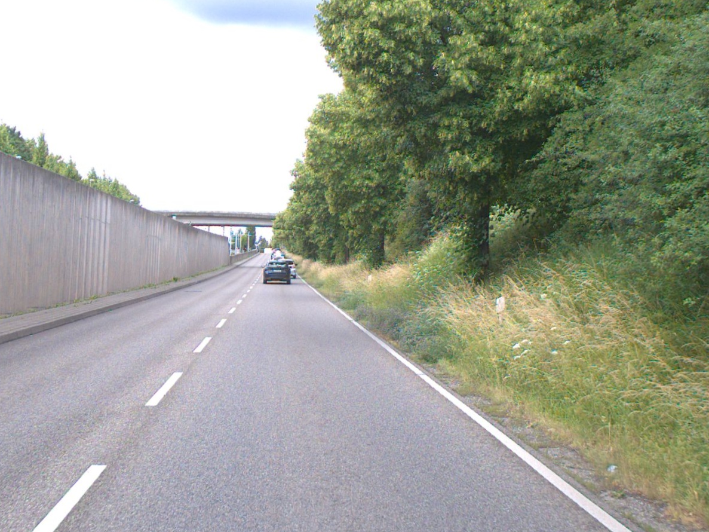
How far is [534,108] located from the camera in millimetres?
17722

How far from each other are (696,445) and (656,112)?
6.10 meters

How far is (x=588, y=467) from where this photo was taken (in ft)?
25.3

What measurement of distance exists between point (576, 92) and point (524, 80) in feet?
3.15

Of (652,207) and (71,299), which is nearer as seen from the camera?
(652,207)

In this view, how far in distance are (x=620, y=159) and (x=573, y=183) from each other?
3.63 meters

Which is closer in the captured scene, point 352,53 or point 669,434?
point 669,434

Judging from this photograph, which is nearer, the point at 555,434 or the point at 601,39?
the point at 555,434

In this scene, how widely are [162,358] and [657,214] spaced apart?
298 inches

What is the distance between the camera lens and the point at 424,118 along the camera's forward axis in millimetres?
18993

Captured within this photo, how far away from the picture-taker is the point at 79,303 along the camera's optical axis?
27.3 m

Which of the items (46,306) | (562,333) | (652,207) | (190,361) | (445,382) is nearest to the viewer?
(562,333)

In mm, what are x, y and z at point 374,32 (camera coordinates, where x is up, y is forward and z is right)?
(4101, 17816, 375)

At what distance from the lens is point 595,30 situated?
698 inches

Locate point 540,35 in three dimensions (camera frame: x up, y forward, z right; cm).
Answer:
(404, 1796, 341)

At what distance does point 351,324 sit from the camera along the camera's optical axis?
24249 mm

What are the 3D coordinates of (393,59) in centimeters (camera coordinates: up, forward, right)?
(364, 1788, 72)

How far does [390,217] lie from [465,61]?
70.4 ft

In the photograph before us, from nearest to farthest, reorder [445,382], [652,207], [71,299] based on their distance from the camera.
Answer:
[652,207]
[445,382]
[71,299]

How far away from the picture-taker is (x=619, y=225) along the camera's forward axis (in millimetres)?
13717

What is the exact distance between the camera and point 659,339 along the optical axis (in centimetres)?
905

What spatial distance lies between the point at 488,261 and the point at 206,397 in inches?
435

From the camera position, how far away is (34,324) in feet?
64.3
